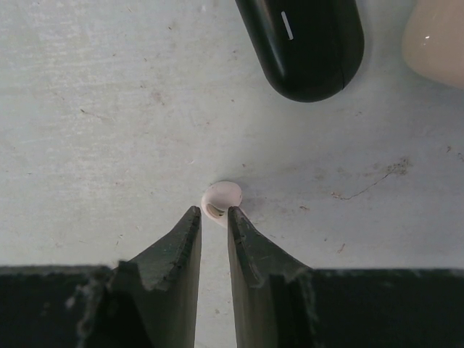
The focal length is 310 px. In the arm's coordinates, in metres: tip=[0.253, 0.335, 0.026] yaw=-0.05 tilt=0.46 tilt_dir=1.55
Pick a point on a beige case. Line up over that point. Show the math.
Beige case: at (449, 23)
Where the gripper would land: (213, 197)
Error right in the image ≈ 0.087 m
Error up in the image ≈ 0.080 m
Image right, in the arm's axes = (cos(yaw), sin(yaw)) = (cos(-0.05), sin(-0.05)) = (0.999, -0.050)
Image up, in the arm's axes = (-sin(yaw), cos(yaw)) = (0.050, 0.999)
Move = error right · image right + error up · image up = 0.087 · (0.999, -0.050) + 0.080 · (0.050, 0.999) = (0.091, 0.076) m
Goal = tip + move = (0.253, 0.335) + (0.091, 0.076) = (0.344, 0.411) m
Distance to move = √(0.091² + 0.076²) = 0.119 m
Lined up to begin with (within 0.02 m)? 0.119 ≥ 0.02, so no
